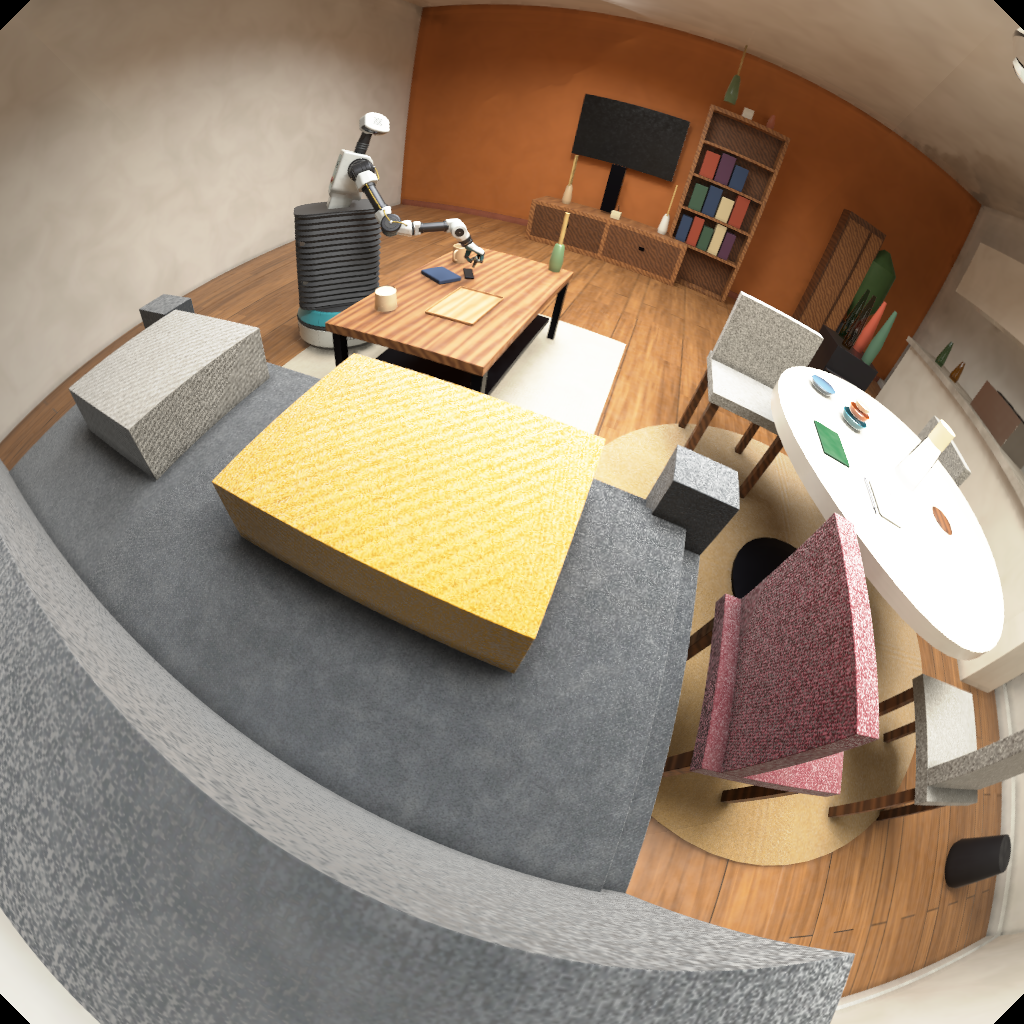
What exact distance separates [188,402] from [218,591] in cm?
52.5

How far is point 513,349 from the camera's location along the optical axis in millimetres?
2069

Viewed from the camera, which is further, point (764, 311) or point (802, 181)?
point (802, 181)

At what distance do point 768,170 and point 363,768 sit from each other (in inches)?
204.23

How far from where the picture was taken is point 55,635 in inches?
7.70

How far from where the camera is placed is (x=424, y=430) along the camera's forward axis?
31.77 inches

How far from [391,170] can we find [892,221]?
241.51 inches

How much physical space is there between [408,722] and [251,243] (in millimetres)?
4314

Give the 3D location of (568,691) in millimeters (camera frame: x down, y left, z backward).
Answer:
(324, -102, -714)

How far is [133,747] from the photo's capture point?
0.18 m

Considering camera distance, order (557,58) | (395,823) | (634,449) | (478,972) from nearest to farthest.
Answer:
(478,972)
(395,823)
(634,449)
(557,58)

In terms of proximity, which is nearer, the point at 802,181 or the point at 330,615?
the point at 330,615

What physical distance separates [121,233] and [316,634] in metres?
3.44

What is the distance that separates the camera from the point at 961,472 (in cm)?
113.4

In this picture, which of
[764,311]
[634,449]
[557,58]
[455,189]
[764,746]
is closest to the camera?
[764,746]

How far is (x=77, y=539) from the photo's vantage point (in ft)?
2.19

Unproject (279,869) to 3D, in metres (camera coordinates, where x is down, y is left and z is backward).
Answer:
(0.213, 0.139, -0.161)

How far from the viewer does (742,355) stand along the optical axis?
1676mm

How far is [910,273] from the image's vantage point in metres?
2.80

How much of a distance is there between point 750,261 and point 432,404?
16.145 ft

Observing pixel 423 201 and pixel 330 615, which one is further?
pixel 423 201

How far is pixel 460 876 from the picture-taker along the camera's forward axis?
327mm

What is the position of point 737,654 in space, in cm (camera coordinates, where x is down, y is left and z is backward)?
(33.0, -52.2, -84.7)
